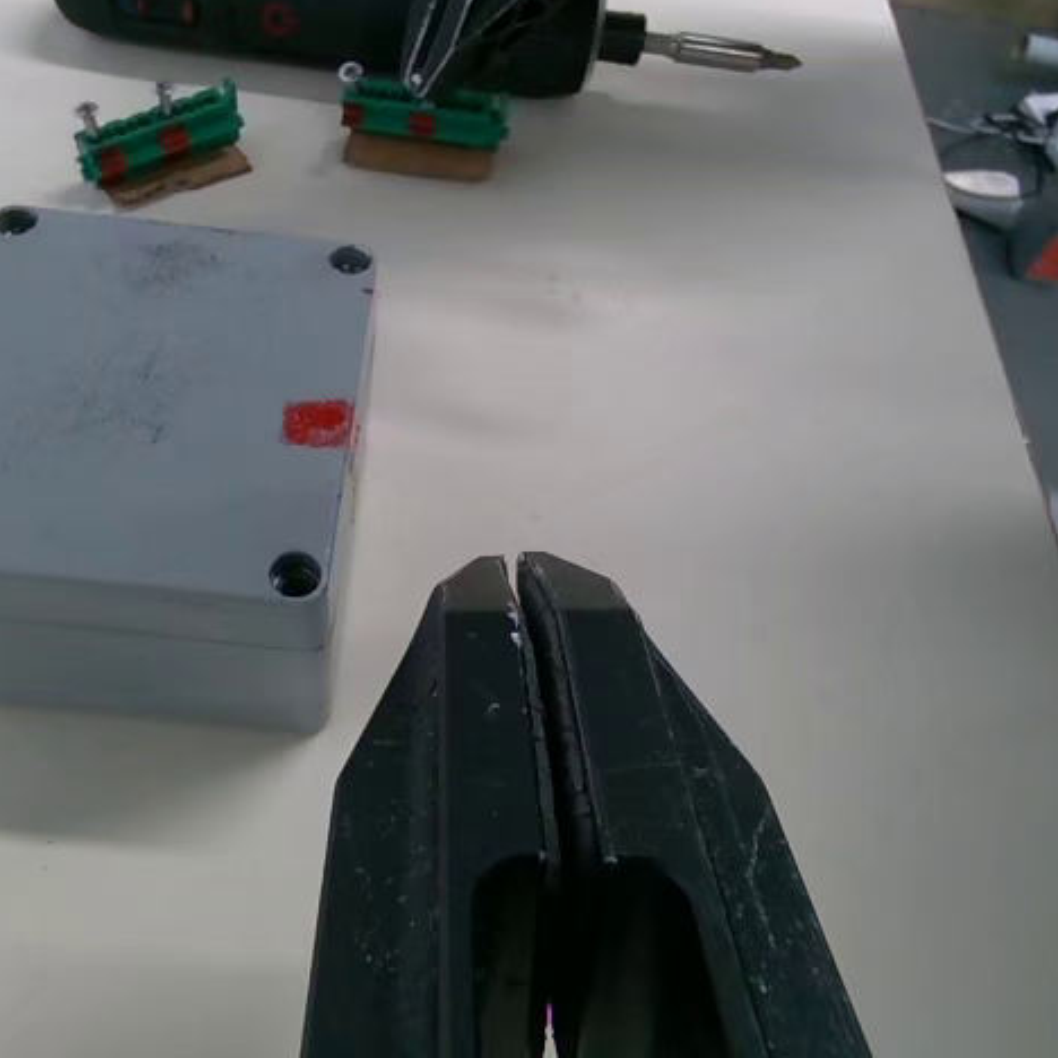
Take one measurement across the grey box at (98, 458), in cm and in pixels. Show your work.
Physical size ≈ 8.9 cm
Opposite edges: (68, 706), (129, 219)
Size in pixels = √((129 - 68)² + (706 - 219)²) = 491 px
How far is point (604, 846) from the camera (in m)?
0.058
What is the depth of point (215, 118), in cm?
24.5
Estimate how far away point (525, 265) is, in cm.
25.6
